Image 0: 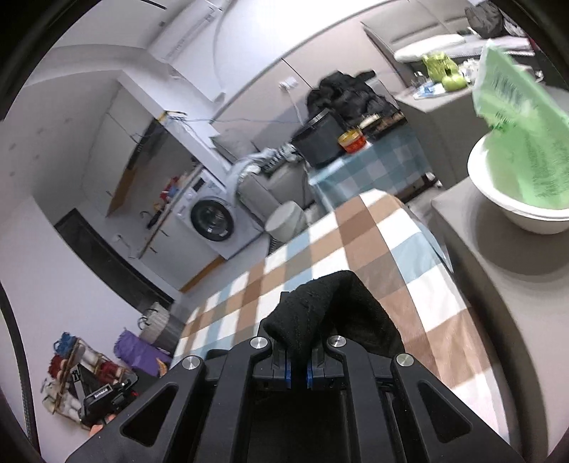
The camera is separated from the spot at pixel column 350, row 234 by 0.36 m.
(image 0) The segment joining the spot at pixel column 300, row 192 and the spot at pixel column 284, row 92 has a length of 1.28 m.
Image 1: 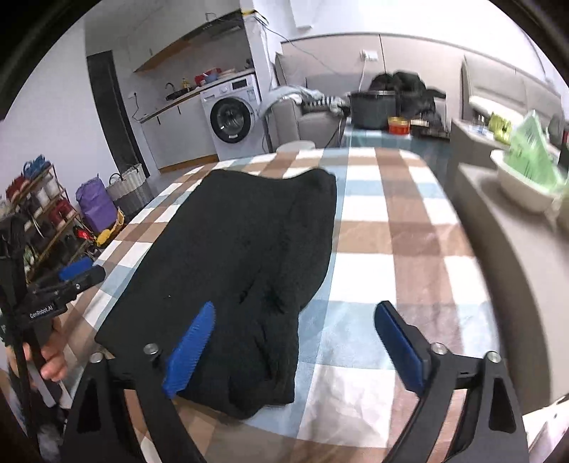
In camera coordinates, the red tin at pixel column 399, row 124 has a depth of 0.88 m.
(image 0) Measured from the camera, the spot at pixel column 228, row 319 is 0.46 m away.
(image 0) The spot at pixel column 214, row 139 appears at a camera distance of 1.88 m.
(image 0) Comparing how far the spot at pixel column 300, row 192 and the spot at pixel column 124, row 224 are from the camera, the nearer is the spot at pixel column 300, row 192.
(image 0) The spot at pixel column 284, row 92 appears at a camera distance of 1.95 m.
